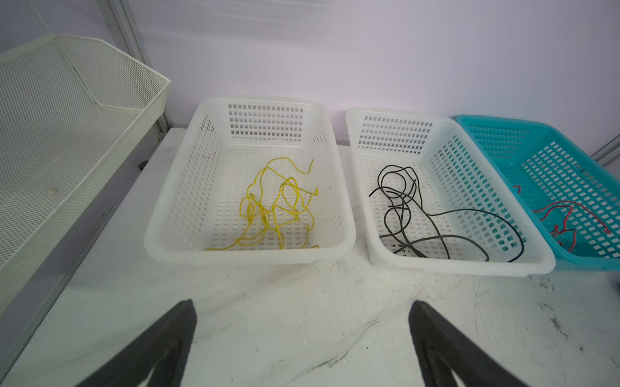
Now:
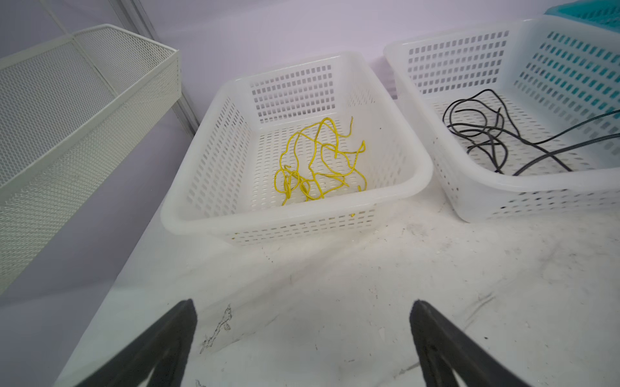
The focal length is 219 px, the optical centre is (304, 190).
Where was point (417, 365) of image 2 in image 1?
[324, 363]
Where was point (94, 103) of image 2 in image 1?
[69, 105]
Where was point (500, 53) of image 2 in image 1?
[424, 136]
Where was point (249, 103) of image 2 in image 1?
[224, 121]
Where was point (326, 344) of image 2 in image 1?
[265, 348]
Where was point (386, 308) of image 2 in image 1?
[310, 324]
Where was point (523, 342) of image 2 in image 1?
[386, 351]
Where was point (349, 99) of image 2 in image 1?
[313, 142]
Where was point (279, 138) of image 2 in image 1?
[248, 159]
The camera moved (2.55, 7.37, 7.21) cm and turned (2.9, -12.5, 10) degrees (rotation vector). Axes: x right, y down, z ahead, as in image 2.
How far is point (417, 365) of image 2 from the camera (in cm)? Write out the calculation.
Same point in image 1: (324, 363)
Lens distortion: small, but non-square pixels can throw off triangulation
Depth by eye ≈ 18.8 cm
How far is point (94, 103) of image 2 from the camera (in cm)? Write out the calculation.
Same point in image 1: (69, 105)
Lens distortion: small
With the camera's turn undone = (69, 105) rotated by (-2.9, 12.5, -10) degrees = (148, 161)
Parallax in y = 161 − 103 = 58 px
Pixels from centre = 161 − 190 = -29 px
Depth = (focal length × move down − pixels from centre × move ahead) / parallax = (219 × 7.37 − (-29) × 7.21) / 58 = (1614.03 − (-209.09)) / 58 = 1823.12 / 58 = 31.4 cm
